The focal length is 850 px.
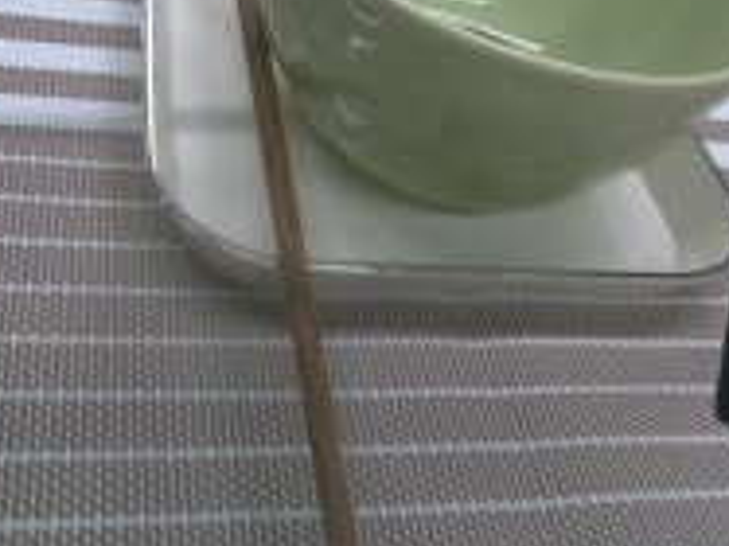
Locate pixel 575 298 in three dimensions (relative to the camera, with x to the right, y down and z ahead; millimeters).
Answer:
(51, 6, 217)

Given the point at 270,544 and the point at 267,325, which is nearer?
the point at 270,544

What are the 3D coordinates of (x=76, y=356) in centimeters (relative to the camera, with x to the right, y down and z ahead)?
(-5.9, 1.7, 16.8)

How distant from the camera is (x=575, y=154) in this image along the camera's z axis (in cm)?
18.1

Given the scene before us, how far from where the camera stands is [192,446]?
164 millimetres

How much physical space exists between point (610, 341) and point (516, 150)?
5.9 cm

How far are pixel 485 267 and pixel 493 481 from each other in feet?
0.162

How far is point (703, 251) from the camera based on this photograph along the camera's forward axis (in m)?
0.225

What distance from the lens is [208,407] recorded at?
170 mm

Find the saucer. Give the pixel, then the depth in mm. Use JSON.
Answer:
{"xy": [458, 235], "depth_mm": 212}

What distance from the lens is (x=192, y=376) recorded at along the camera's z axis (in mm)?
173

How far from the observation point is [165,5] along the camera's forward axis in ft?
0.782

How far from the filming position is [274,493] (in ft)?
0.535

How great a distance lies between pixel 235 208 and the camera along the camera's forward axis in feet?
0.653

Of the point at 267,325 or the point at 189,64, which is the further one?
the point at 189,64

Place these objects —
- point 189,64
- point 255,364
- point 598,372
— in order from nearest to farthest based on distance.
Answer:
point 255,364 → point 598,372 → point 189,64

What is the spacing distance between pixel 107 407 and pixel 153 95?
0.078 meters

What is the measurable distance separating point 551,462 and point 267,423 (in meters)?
0.061
